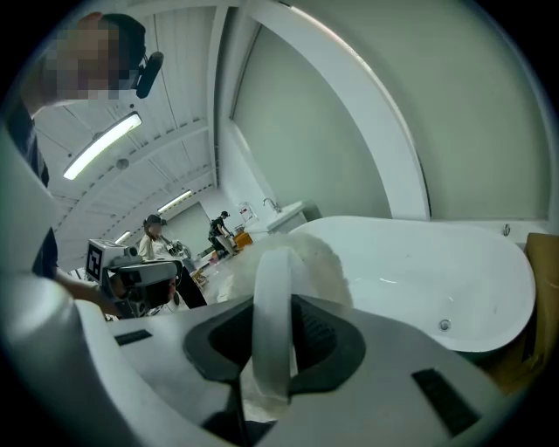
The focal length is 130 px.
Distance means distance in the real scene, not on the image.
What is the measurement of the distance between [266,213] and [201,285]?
2.641 meters

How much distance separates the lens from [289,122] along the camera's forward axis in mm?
1020

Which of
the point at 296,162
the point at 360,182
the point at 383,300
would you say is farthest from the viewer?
the point at 296,162

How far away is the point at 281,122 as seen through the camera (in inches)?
42.50

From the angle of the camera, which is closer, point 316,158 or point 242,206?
point 316,158

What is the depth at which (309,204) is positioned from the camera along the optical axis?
4.772 feet

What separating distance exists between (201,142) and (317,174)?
8.287ft

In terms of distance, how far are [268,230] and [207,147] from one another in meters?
2.662

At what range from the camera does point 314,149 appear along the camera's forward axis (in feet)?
3.296

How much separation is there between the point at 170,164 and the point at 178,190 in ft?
3.876

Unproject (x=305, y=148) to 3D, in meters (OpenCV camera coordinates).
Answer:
(0.229, -0.682, 1.071)

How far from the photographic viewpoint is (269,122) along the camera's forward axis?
119.4cm

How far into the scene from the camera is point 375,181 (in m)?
0.759

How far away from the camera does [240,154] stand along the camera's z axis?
1.782 metres

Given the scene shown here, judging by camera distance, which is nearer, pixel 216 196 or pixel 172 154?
pixel 172 154

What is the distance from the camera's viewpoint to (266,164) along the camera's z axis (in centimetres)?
167.0

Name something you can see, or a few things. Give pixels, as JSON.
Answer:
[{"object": "handle", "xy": [272, 306]}, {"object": "bathtub", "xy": [437, 271]}]

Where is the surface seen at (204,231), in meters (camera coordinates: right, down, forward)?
(-2.750, 0.252, 4.463)
